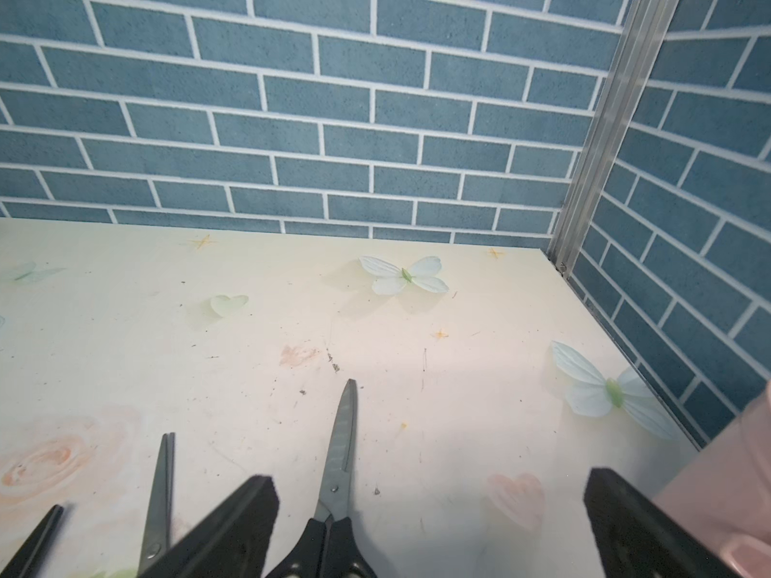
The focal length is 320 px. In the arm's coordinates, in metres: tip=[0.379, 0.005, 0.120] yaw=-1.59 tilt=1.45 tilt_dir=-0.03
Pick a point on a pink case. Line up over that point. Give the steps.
Pink case: pixel (753, 498)
Spot straight below the gripper: below the picture
Gap right in the picture ≈ 0.135 m
Gap up in the picture ≈ 0.017 m
Picture right, in the arm's axes = (cos(yaw), sin(yaw)) = (cos(-1.59), sin(-1.59)) = (-0.019, -1.000)
Picture up, in the arm's axes = (-sin(yaw), cos(yaw)) = (1.000, -0.019)
Move = gap right × picture right + gap up × picture up = 0.135 × (-0.019, -1.000) + 0.017 × (1.000, -0.019) = (0.014, -0.135) m
New position = tip + move = (0.379, 0.005) + (0.014, -0.135) = (0.393, -0.130) m
Length of the move = √(0.014² + (-0.135)²) = 0.136 m
Already lined up (within 0.02 m)? 0.136 ≥ 0.02, so no
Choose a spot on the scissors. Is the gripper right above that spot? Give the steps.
Scissors: pixel (326, 555)
Spot straight below the gripper: below the picture
Gap right in the picture ≈ -0.038 m
Gap up in the picture ≈ 0.018 m
Picture right, in the arm's axes = (cos(yaw), sin(yaw)) = (cos(-1.59), sin(-1.59)) = (-0.019, -1.000)
Picture up, in the arm's axes = (-sin(yaw), cos(yaw)) = (1.000, -0.019)
Move = gap right × picture right + gap up × picture up = -0.038 × (-0.019, -1.000) + 0.018 × (1.000, -0.019) = (0.019, 0.038) m
New position = tip + move = (0.379, 0.005) + (0.019, 0.038) = (0.398, 0.043) m
Length of the move = √(0.019² + 0.038²) = 0.042 m
Lined up (within 0.02 m)? 0.042 ≥ 0.02, so no
